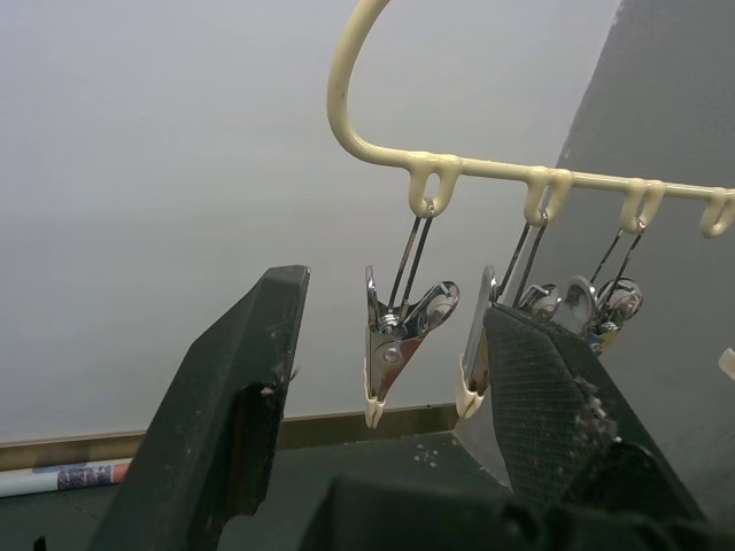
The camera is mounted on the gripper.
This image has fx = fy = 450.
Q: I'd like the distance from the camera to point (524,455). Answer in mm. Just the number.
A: 79
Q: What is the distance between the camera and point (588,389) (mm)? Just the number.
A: 69
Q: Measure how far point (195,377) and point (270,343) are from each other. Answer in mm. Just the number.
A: 12
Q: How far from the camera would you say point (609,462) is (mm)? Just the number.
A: 62
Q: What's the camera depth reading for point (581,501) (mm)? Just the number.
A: 64
